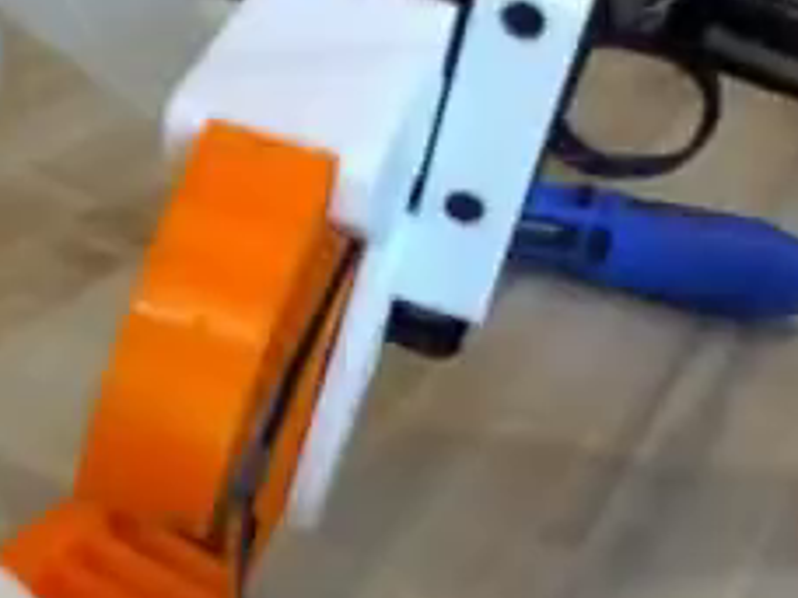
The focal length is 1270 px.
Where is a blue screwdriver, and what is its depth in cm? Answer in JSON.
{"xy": [705, 260], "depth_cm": 60.3}
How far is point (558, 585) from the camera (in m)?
0.444
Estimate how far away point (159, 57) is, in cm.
29.4
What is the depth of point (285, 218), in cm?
15.2
